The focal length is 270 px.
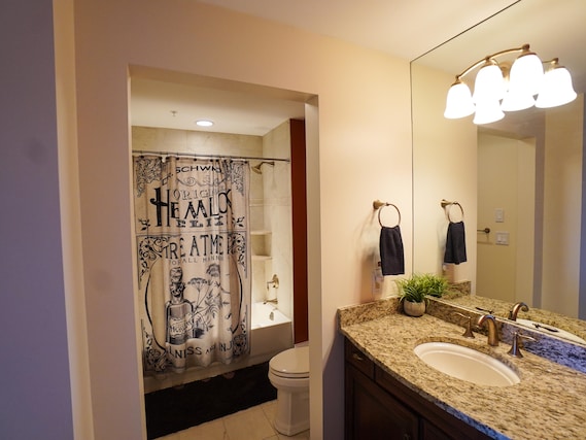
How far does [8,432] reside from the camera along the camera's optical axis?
713 mm

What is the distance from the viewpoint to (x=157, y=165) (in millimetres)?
2301

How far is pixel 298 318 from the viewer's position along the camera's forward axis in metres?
2.71

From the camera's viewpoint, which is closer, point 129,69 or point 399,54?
point 129,69

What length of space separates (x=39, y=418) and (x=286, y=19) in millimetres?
1728

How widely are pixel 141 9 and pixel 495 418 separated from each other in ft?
6.25

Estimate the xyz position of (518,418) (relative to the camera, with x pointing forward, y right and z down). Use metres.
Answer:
(0.79, 0.67, 0.59)

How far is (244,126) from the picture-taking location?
2.81 meters

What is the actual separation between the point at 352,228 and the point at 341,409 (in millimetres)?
1053

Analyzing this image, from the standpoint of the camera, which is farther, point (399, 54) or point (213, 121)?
point (213, 121)

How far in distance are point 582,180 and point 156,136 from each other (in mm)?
3155

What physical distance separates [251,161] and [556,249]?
2607 millimetres

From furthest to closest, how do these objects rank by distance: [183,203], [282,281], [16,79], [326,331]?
[282,281], [183,203], [326,331], [16,79]

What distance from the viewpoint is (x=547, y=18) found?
1168 millimetres

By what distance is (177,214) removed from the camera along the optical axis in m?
2.37

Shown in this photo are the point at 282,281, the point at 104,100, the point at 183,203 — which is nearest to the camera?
the point at 104,100

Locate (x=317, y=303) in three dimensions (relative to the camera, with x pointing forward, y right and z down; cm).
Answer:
(152, 14, 47)

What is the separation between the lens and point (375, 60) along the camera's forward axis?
1.58 m

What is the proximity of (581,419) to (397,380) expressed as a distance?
0.55 meters

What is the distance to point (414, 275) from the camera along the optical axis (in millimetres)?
1715

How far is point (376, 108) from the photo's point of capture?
159 centimetres

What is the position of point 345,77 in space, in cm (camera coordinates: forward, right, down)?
(149, 29, -79)

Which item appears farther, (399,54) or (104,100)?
(399,54)
